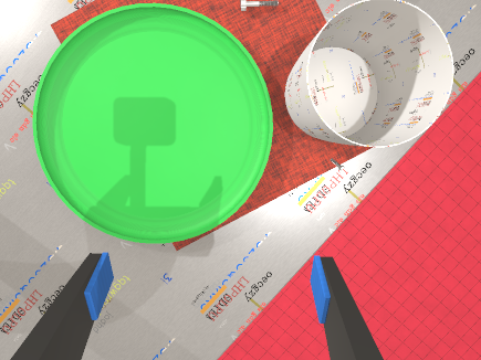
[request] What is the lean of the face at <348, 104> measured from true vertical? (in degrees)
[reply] Approx. 90°
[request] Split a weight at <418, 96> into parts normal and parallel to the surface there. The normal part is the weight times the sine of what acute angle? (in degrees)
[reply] Approx. 1°
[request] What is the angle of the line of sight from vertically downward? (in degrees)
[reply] Approx. 7°
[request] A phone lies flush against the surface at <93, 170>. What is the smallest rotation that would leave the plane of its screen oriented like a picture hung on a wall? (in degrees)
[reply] Approx. 90°
